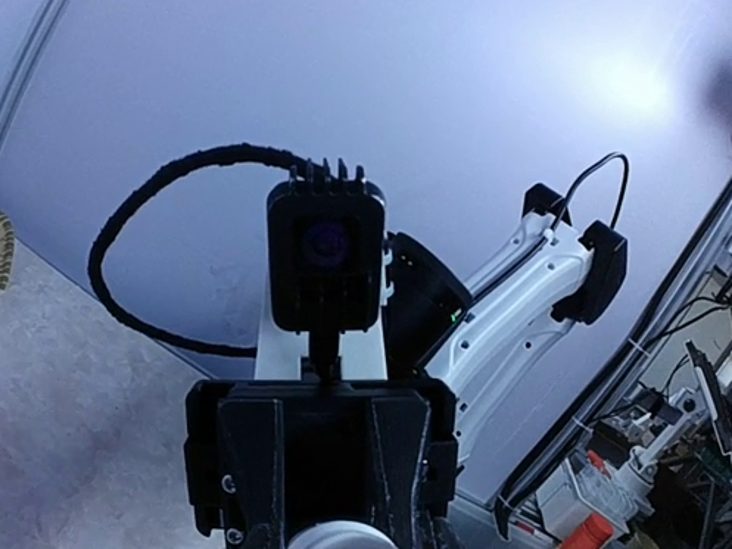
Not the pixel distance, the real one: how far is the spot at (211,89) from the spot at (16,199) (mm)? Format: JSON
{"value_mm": 383}
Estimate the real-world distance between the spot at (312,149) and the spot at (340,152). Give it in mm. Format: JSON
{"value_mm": 38}
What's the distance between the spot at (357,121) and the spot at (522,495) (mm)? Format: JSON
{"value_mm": 626}
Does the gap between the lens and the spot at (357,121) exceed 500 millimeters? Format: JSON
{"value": true}
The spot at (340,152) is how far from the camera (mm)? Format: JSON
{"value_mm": 682}
